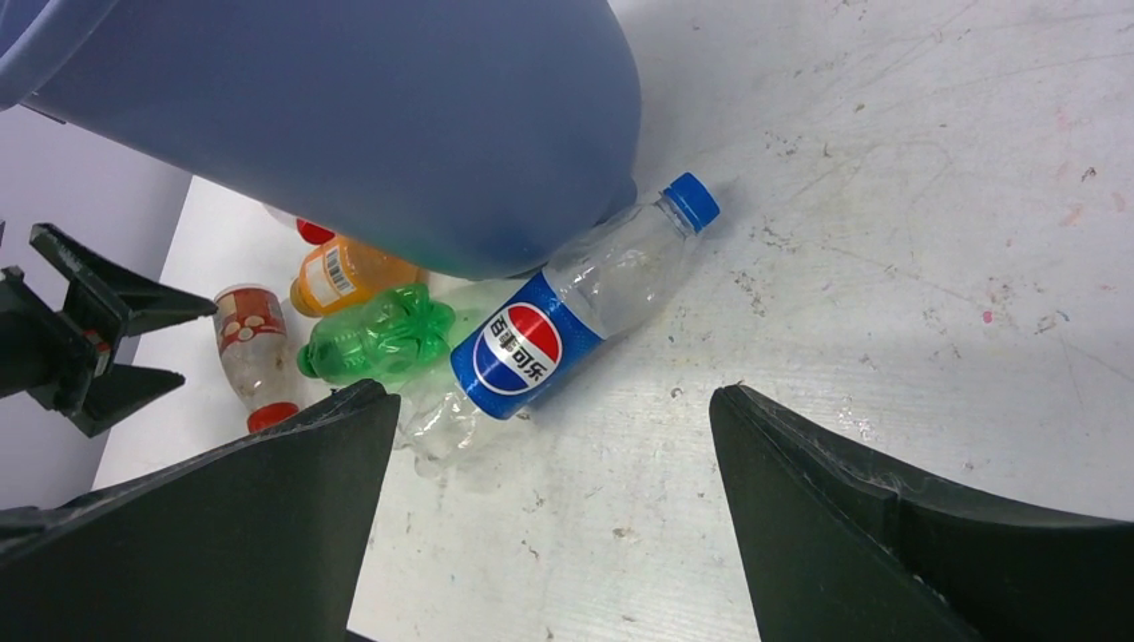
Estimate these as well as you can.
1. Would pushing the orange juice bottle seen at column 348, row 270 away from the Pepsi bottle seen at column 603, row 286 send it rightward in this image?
no
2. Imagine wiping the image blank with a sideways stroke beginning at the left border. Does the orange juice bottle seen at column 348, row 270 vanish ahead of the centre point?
yes
